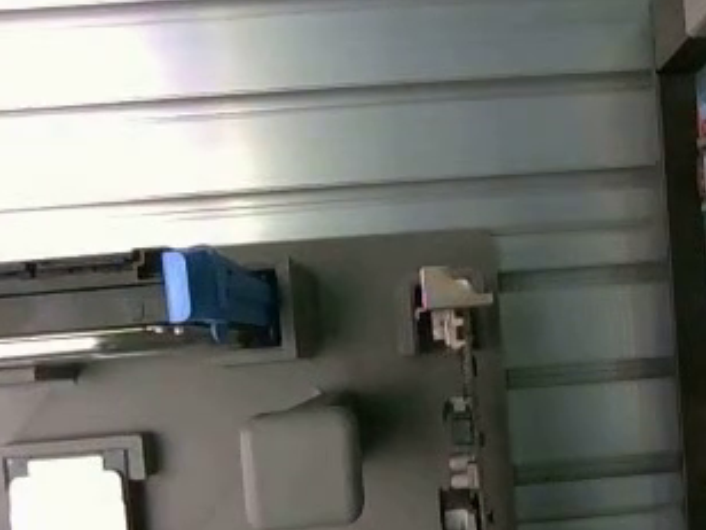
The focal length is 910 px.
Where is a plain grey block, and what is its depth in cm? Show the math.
Position in the image: (299, 450)
Endpoints: (297, 408), (306, 527)
Span in the image = sqrt((306 - 297)**2 + (527 - 408)**2) = 119 px
Physical span ~ 3.0 cm
Distance from the camera = focal length * physical span / span in the image = 910 * 3.0 / 119 = 22.9 cm
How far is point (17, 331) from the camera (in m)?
0.211
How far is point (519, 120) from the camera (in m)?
0.368
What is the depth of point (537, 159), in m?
0.369
